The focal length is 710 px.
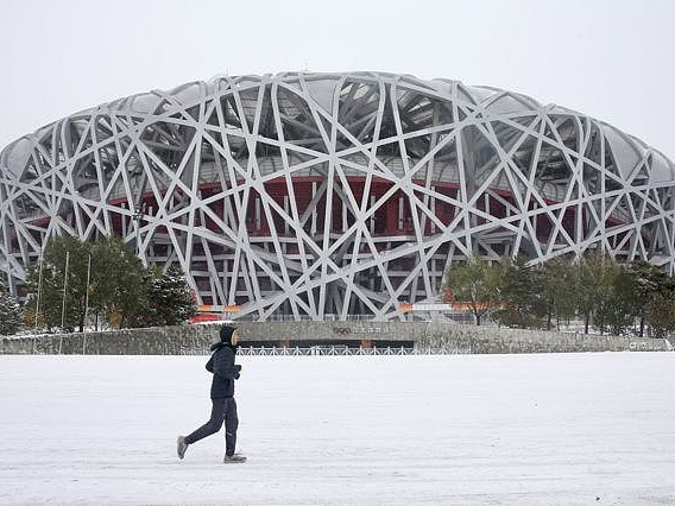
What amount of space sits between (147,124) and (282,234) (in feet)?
40.3

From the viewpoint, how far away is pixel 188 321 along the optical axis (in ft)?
140

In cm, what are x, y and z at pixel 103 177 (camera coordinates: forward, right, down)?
(5697, -1861, -601)

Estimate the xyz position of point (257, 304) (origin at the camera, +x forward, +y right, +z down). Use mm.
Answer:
(47952, -5395, 3478)

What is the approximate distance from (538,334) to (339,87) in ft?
78.9

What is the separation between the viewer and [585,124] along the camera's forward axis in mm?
53597

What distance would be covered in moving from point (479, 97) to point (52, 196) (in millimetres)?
33312

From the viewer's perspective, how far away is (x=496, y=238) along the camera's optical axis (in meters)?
52.5

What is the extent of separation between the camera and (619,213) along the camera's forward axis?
57448 millimetres

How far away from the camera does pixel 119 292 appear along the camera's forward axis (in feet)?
119

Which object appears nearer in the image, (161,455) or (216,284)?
(161,455)

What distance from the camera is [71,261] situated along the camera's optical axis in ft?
119

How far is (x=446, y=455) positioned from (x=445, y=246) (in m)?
46.0

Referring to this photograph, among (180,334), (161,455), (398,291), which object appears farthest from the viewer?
(398,291)

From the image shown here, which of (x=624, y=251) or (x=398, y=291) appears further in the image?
(x=624, y=251)

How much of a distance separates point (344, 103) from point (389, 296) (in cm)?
1435

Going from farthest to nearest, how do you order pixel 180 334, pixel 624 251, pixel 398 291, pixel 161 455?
pixel 624 251, pixel 398 291, pixel 180 334, pixel 161 455

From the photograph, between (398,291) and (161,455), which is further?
(398,291)

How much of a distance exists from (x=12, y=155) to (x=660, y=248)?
54523 millimetres

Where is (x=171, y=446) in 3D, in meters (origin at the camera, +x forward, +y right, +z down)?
(7.07, -1.64, 1.91)

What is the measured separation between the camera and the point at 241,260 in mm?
49437

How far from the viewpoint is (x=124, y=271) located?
36524mm

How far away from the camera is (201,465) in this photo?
20.5 ft
